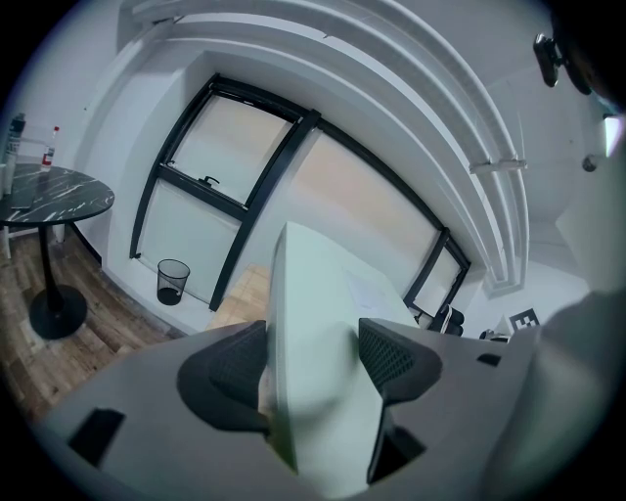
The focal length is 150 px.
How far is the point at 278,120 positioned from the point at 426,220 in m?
1.534

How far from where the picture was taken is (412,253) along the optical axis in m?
1.264

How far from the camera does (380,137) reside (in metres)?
0.760

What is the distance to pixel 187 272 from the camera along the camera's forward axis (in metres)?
0.876

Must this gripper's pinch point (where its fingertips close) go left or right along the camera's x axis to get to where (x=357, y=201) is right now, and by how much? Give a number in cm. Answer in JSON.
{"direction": "right", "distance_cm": 32.1}

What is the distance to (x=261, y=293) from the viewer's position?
1.570 feet

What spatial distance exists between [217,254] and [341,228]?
928 mm

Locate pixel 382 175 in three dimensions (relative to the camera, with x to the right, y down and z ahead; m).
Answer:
(0.554, -0.608, 1.050)

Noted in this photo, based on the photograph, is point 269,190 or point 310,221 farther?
point 310,221

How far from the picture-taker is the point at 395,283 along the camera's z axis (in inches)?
50.93

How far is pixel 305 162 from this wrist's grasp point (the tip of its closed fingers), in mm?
1064

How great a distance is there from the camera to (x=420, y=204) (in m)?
1.133

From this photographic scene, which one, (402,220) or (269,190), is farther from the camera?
(402,220)

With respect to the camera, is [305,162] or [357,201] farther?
[357,201]

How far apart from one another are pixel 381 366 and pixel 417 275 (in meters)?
1.648

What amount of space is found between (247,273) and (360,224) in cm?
88.1

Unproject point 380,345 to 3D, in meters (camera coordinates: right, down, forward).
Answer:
(0.036, 0.052, 0.069)

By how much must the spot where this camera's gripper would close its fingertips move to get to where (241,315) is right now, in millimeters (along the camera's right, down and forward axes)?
(-189, 107, 219)

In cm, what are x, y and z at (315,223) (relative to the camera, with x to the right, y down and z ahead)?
(1.1, -19.6, 103.8)

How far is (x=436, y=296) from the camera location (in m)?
0.674

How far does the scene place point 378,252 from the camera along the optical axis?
1.185 meters

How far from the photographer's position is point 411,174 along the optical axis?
3.020 ft

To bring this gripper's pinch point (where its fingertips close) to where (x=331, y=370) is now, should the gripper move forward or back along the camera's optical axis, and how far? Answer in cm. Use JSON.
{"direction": "back", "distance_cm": 3.4}

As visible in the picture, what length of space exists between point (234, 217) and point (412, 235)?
1.474 m

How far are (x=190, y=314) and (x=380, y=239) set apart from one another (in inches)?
62.55
